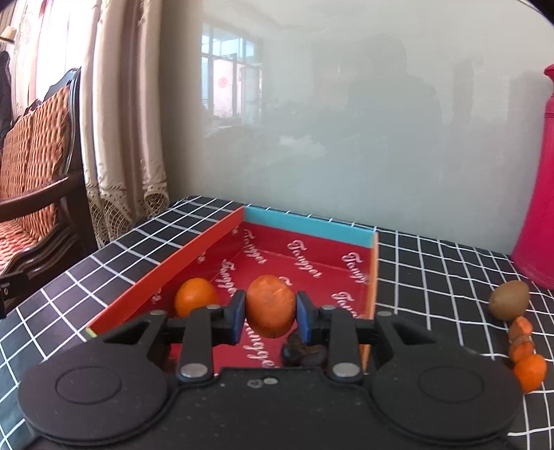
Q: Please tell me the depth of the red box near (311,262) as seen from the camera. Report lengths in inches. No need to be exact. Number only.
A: 12
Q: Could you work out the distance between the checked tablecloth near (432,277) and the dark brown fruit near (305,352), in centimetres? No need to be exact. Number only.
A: 23
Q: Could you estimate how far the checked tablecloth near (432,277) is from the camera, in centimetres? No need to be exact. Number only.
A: 29
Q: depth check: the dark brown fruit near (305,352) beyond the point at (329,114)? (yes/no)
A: No
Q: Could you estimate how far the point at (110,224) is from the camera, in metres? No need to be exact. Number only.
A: 0.51
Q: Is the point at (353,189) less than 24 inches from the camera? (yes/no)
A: Yes
